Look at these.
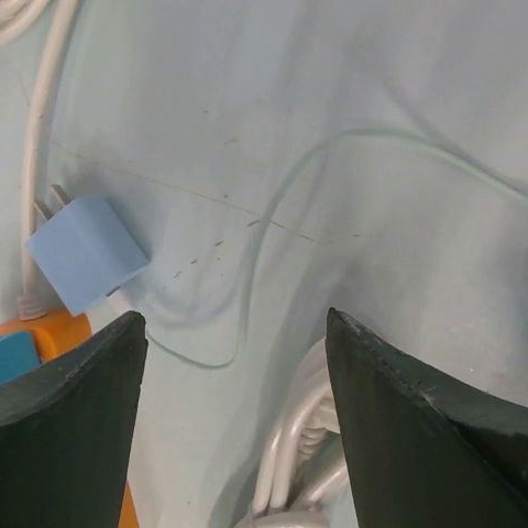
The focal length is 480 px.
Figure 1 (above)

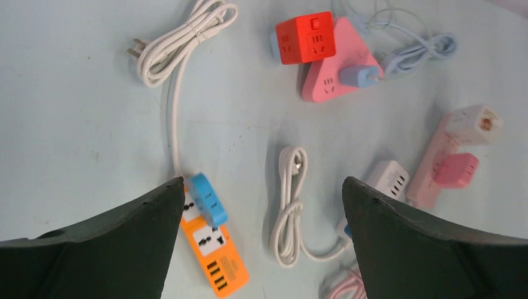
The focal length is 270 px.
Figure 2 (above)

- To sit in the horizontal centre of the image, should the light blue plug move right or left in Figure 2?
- Left
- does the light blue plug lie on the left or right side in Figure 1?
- Left
